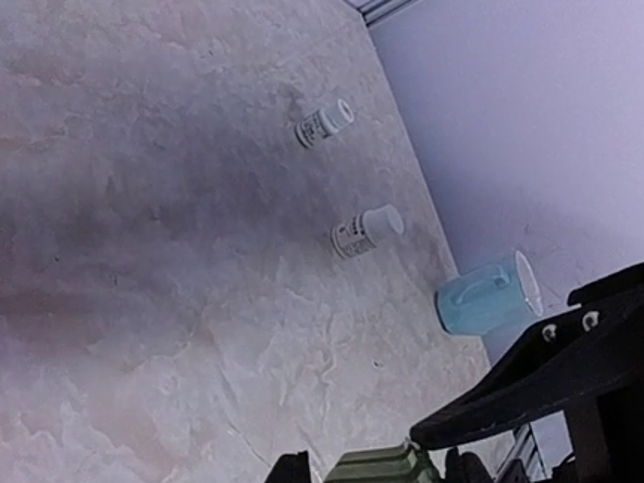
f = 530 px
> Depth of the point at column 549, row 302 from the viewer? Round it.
73 centimeters
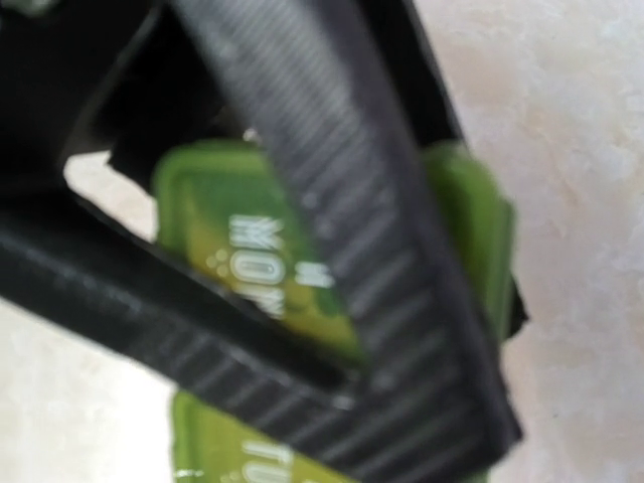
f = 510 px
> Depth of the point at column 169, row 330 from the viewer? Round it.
5 centimeters
